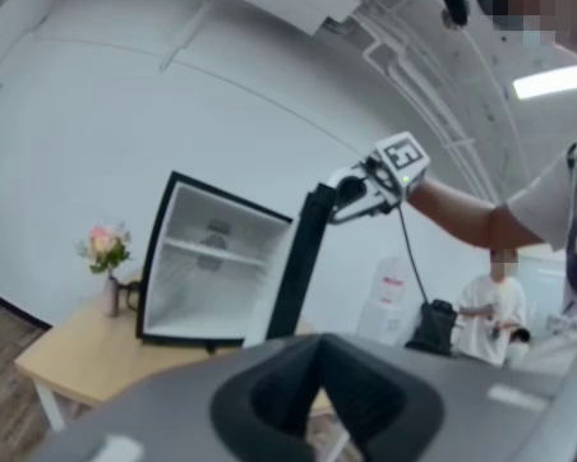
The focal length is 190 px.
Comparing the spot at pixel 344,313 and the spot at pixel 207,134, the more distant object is the spot at pixel 344,313.
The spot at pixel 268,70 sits 1.29 metres from the camera.
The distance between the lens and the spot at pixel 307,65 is 1.39 metres.
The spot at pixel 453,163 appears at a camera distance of 2.22 metres.
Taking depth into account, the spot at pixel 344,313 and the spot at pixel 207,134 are 1.75 metres apart.
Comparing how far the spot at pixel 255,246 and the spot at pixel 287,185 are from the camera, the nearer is the spot at pixel 255,246.
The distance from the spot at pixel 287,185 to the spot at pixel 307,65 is 1.13 metres.
